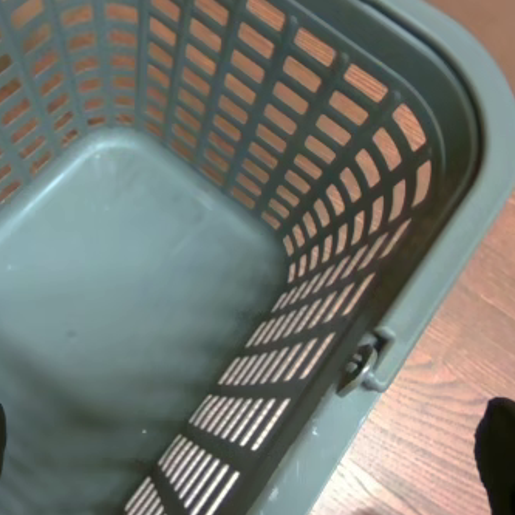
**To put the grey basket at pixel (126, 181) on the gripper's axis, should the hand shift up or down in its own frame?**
Down

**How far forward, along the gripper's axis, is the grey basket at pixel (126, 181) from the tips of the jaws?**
0.371 m

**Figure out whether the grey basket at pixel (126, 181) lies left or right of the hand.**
Left

